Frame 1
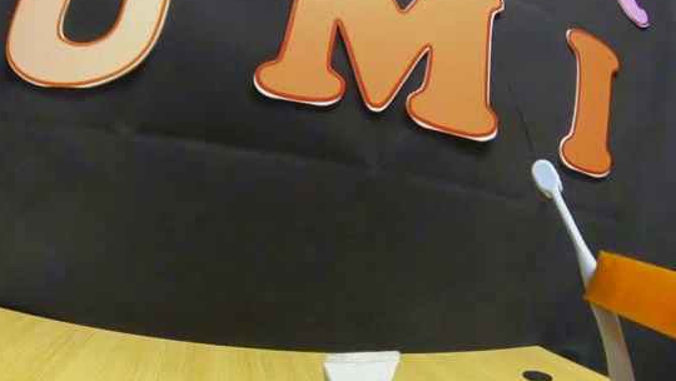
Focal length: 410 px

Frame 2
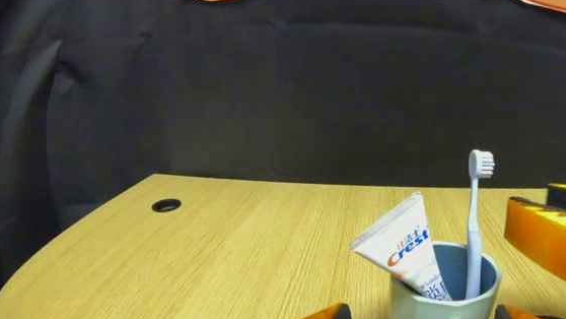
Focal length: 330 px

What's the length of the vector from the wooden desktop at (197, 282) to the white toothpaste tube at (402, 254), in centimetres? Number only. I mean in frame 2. 30
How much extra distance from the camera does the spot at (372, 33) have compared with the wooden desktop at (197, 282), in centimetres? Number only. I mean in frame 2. 13
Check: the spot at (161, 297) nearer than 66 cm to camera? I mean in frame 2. Yes.
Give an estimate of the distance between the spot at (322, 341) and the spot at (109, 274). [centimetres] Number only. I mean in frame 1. 36
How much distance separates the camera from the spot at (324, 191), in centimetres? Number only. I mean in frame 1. 59
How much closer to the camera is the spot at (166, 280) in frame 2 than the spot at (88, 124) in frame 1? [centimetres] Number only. 11
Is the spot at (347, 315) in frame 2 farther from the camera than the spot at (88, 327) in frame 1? No.
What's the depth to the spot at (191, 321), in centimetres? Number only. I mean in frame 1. 55
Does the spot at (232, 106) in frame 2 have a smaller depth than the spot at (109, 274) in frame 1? No.
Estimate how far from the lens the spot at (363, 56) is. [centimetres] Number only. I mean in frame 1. 59
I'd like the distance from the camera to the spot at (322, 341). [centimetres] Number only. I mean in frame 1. 60
